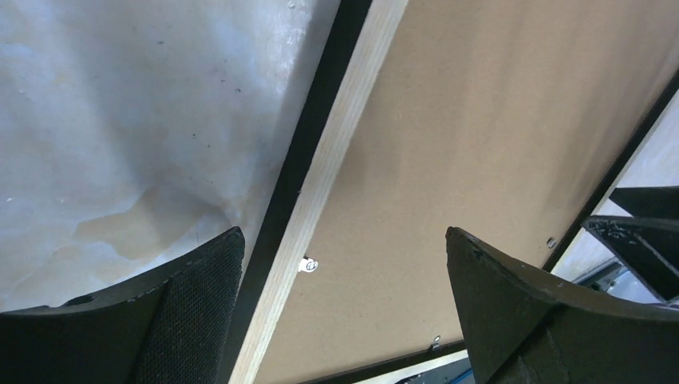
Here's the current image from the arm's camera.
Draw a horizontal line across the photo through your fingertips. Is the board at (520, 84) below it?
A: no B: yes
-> A
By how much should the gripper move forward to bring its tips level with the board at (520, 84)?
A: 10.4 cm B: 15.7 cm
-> A
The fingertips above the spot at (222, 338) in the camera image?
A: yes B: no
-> A
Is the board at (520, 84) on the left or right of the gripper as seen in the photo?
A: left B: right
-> B
